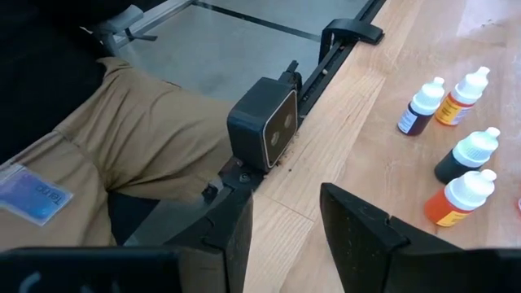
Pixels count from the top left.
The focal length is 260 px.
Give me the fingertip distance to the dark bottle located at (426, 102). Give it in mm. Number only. 135
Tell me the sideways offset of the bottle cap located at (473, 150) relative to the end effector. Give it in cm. 11.4 right
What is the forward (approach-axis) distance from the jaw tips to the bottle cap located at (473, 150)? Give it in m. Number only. 0.048
